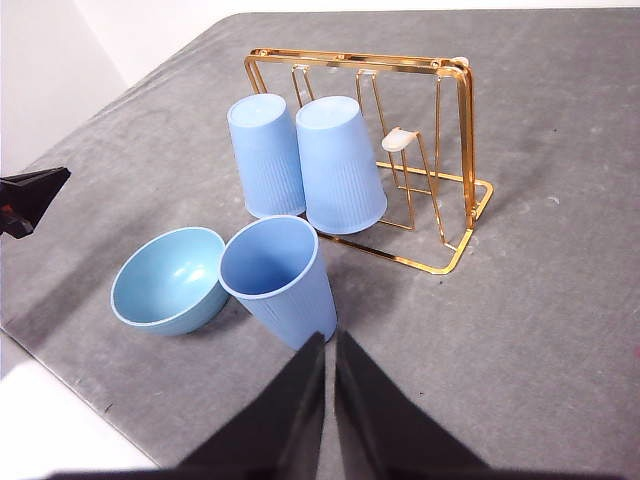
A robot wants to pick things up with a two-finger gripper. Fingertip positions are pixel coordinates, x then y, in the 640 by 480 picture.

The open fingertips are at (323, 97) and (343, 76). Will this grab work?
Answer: Yes

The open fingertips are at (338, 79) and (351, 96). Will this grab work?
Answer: No

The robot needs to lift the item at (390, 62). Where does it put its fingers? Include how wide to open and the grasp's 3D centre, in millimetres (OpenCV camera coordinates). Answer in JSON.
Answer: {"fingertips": [[336, 99], [356, 77]], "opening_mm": 35, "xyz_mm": [17, -135, 407]}

